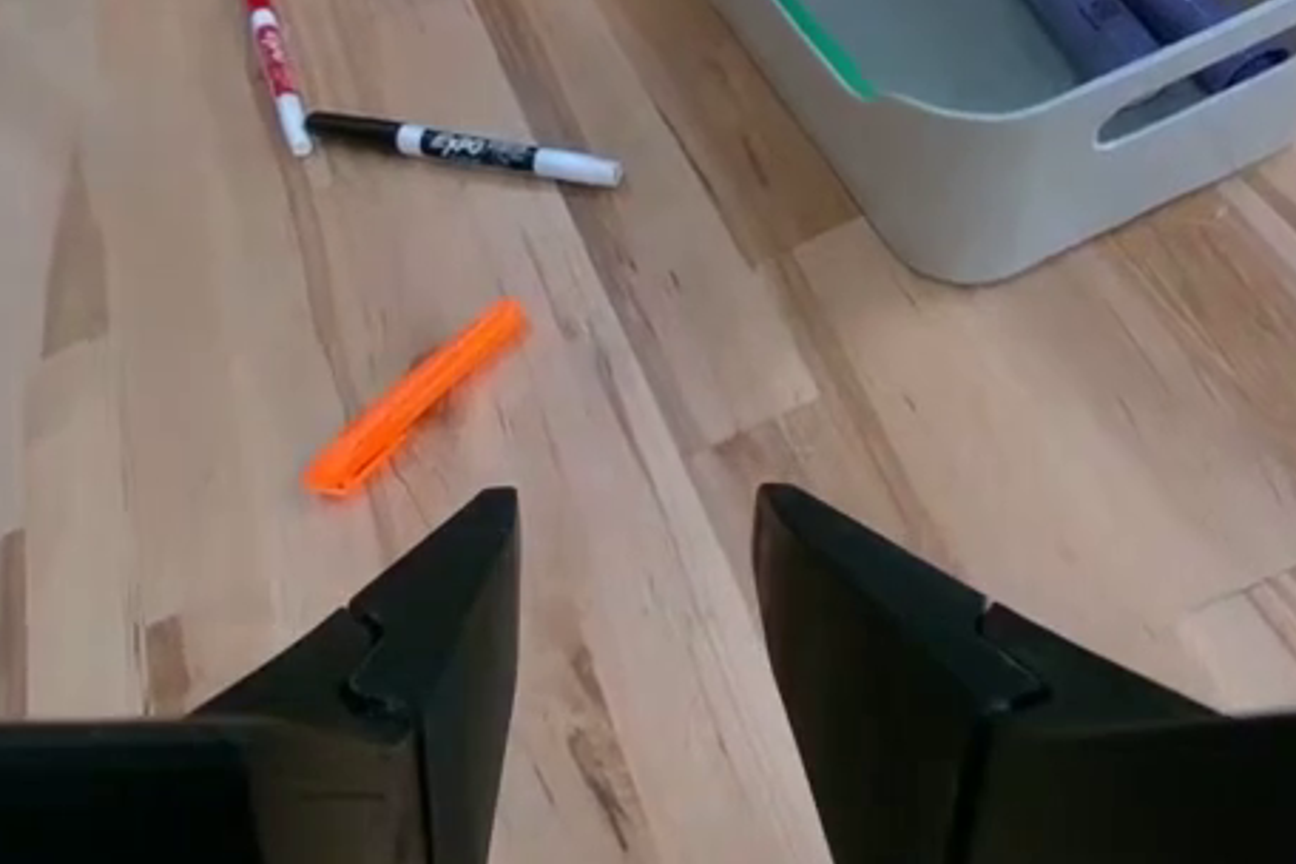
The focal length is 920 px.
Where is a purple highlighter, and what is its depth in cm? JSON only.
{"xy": [1095, 27], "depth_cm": 27.2}
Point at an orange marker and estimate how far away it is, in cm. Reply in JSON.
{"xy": [376, 433], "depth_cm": 28.9}
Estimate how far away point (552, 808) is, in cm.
23.2
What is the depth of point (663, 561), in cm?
25.4
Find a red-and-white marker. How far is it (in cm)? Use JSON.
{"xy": [268, 35], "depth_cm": 40.1}
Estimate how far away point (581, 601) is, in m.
0.255
